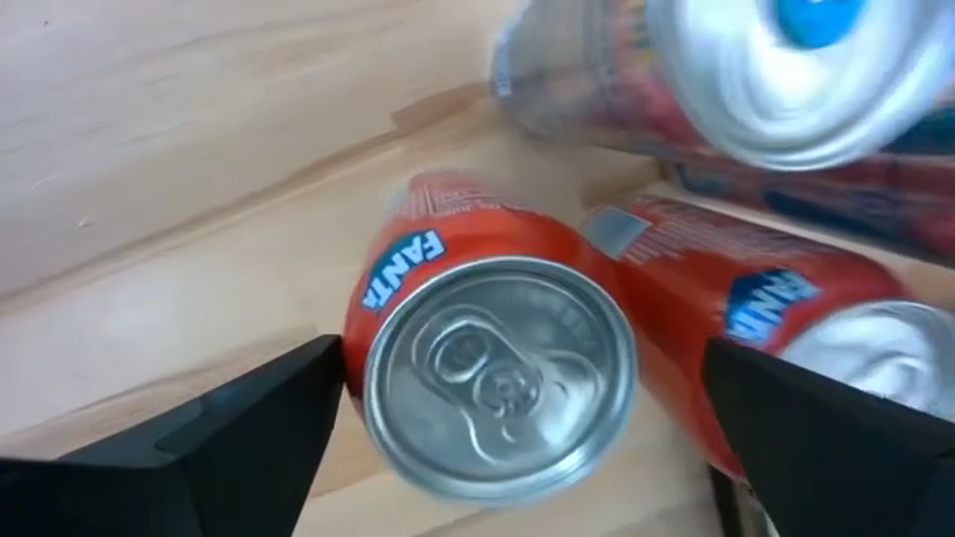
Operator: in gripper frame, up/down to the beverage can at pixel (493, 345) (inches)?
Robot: up 0.5
